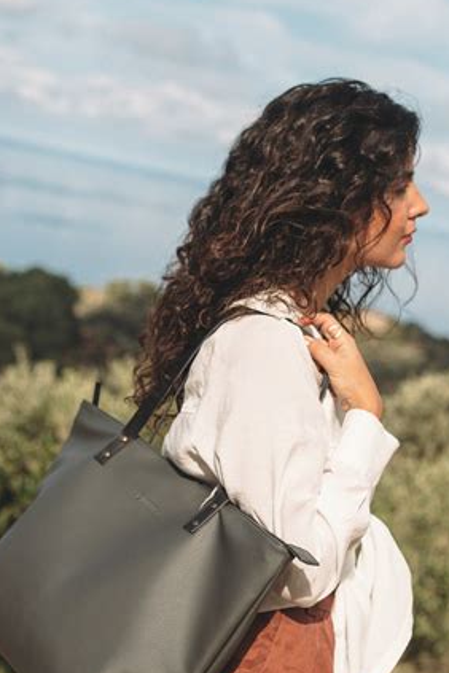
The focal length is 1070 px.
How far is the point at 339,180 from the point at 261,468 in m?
0.71

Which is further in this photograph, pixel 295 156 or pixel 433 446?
pixel 433 446

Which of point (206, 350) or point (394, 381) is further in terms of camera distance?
point (394, 381)

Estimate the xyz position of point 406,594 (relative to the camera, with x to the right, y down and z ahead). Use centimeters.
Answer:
(47, 66, 274)

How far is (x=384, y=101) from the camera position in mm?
2460

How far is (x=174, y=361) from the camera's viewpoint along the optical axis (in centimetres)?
252

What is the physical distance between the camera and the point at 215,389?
7.23ft

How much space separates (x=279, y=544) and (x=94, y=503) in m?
0.45

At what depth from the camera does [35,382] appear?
13.6 meters

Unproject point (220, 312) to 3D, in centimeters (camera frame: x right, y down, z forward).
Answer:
(-1, -5, 242)

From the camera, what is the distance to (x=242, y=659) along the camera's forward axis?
7.20 feet

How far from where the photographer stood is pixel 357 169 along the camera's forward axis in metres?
2.41

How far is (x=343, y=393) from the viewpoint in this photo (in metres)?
2.37

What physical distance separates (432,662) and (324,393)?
12598 millimetres

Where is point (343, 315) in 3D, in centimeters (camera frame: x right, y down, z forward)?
(32, -6, 288)

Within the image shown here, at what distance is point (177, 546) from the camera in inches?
83.0

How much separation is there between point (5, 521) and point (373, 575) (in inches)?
454

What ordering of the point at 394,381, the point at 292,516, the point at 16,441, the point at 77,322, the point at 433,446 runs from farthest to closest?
the point at 77,322 → the point at 394,381 → the point at 433,446 → the point at 16,441 → the point at 292,516

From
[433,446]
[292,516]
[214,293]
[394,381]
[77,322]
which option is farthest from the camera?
[77,322]

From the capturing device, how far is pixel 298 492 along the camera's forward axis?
2085 millimetres

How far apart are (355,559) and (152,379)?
706mm

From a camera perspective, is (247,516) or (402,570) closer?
(247,516)

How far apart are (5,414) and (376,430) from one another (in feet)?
38.2
